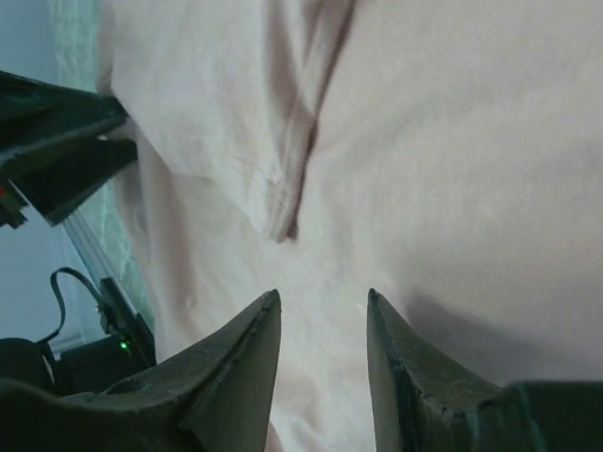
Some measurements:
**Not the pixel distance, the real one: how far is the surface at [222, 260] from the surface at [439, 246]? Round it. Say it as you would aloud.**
Sixteen centimetres

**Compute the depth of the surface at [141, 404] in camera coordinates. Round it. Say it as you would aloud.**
Six centimetres

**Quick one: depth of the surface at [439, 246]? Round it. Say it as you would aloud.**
Fourteen centimetres

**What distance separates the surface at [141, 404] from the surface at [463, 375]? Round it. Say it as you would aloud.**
Five centimetres

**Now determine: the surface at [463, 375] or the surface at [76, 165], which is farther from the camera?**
The surface at [76, 165]

